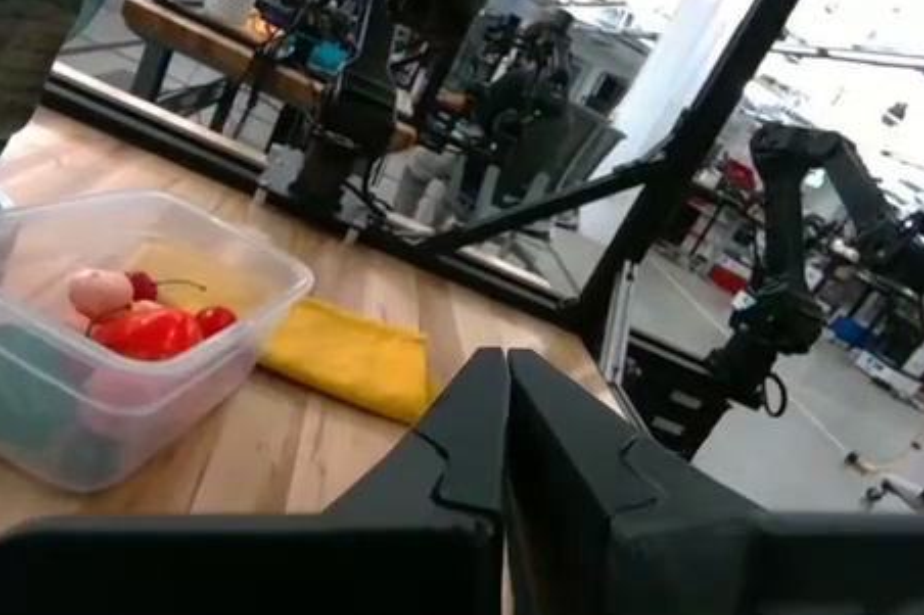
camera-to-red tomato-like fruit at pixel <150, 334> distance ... 32.9 cm
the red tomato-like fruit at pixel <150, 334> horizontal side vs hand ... left
